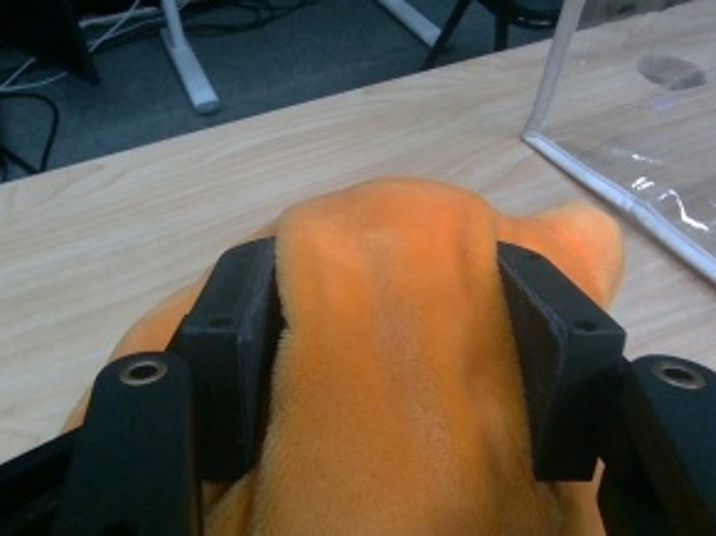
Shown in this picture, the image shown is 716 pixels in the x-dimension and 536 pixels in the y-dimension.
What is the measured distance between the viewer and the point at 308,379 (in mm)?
87

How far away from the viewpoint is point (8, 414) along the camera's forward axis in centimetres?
23.4

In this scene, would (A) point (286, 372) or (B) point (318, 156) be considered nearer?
(A) point (286, 372)

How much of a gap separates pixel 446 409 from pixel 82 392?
215 mm

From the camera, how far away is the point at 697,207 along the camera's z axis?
331mm

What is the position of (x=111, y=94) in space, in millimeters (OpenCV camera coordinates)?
(-712, -502, 1496)

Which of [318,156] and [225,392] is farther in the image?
[318,156]

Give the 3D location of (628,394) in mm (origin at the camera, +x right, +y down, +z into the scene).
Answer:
(35, 17, 71)

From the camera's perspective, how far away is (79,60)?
1291 mm

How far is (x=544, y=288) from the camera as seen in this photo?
89mm

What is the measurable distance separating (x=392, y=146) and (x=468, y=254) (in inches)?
10.82

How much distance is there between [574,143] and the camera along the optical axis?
0.373 m

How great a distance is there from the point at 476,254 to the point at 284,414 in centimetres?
4.8

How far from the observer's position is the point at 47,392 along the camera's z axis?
9.53 inches

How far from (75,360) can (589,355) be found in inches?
9.78

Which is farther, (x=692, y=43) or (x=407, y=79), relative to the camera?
(x=692, y=43)

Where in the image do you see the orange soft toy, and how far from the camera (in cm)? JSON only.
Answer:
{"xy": [387, 377], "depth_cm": 8.8}

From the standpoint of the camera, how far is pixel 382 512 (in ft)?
0.251
